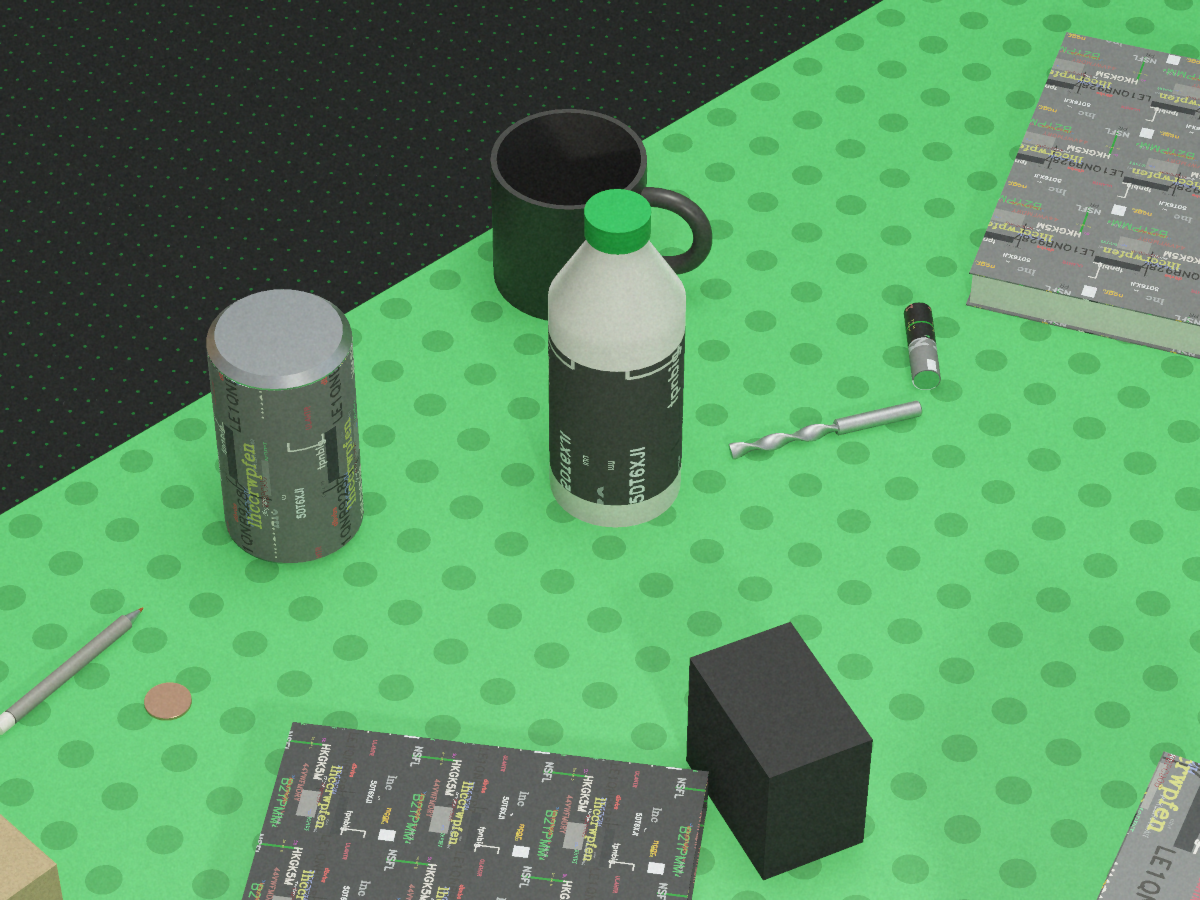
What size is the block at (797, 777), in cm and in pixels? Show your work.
Physical size ≈ 10.4 cm
Edges: (714, 649), (843, 849)
Size in the image = sqrt((843 - 714)^2 + (849 - 649)^2) = 238 px
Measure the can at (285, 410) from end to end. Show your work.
Physical size ≈ 13.2 cm
Edges: (273, 290), (302, 563)
Size in the image = sqrt((302 - 273)^2 + (563 - 290)^2) = 275 px
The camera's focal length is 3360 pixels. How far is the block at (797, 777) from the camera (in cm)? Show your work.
Depth = focal length * physical size / size in the image = 3360 * 10.4 / 238 = 146.8 cm
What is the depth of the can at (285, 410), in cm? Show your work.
Depth = focal length * physical size / size in the image = 3360 * 13.2 / 275 = 161.3 cm
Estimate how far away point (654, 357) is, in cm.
153.0
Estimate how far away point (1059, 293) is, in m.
1.688
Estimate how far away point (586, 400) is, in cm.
154.7
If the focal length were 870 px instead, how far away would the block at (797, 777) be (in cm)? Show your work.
Depth = focal length * physical size / size in the image = 870 * 10.4 / 238 = 38.0 cm
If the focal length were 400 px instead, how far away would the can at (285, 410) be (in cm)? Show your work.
Depth = focal length * physical size / size in the image = 400 * 13.2 / 275 = 19.2 cm
